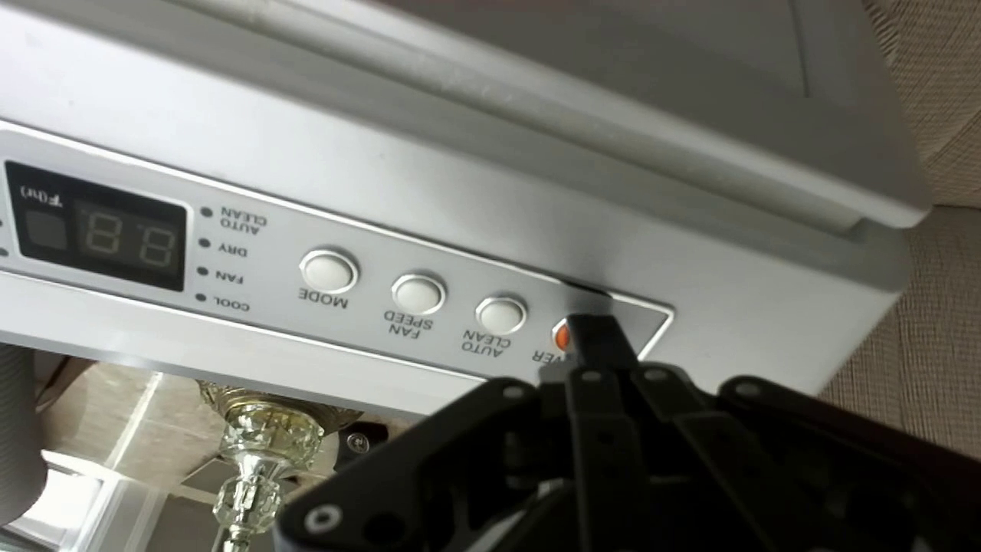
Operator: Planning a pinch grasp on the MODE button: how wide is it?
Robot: 0.6 in.
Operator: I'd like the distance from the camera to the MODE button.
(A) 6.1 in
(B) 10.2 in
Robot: (A)
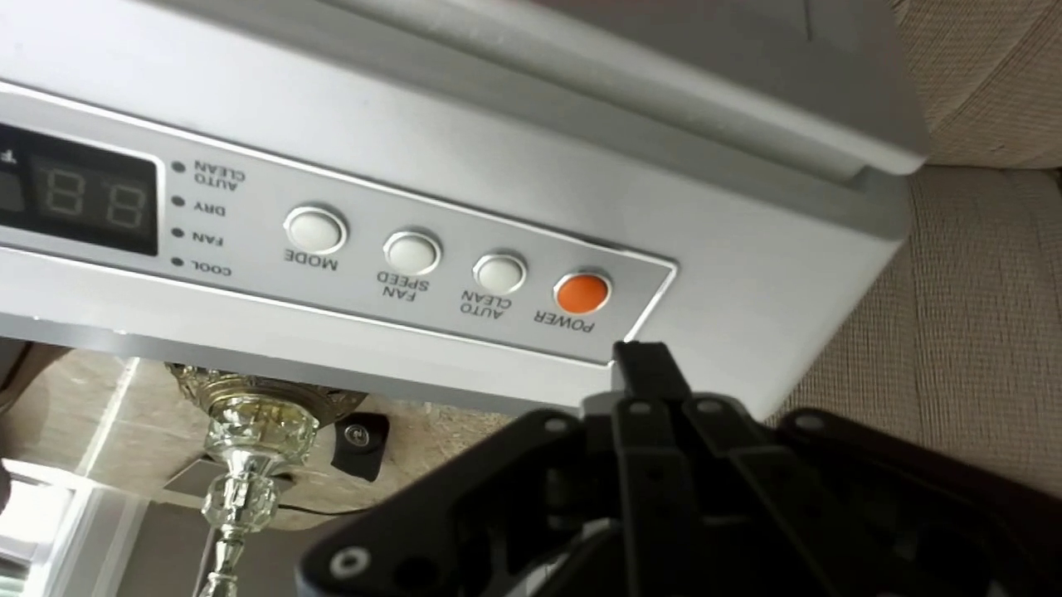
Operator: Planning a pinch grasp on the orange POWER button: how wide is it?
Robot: 0.7 in.
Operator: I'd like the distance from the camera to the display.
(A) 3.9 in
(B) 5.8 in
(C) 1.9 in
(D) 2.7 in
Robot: (B)
